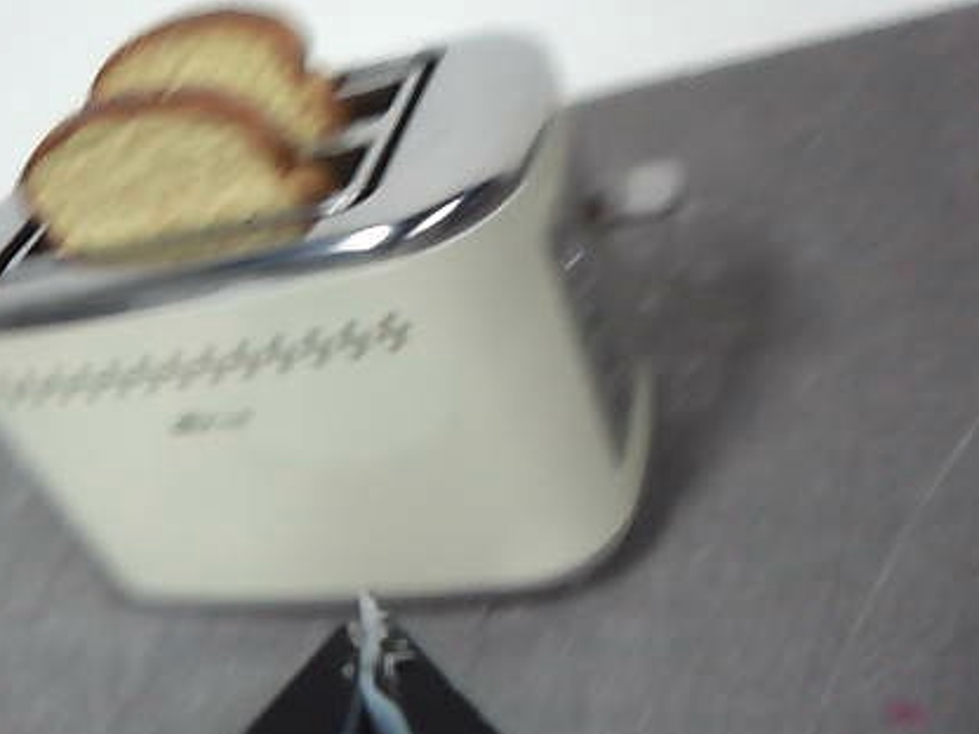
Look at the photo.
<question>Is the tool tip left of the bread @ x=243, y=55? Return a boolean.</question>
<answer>False</answer>
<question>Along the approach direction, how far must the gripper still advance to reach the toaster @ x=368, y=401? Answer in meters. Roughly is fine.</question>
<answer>Approximately 0.22 m</answer>
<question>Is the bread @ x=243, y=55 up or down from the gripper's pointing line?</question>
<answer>Up</answer>
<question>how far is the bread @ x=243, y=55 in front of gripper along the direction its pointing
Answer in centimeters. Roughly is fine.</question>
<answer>Approximately 30 cm</answer>
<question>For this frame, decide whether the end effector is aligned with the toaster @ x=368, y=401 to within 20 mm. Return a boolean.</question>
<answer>False</answer>
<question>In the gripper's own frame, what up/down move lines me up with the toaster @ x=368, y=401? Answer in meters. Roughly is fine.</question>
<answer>Down 0.04 m</answer>
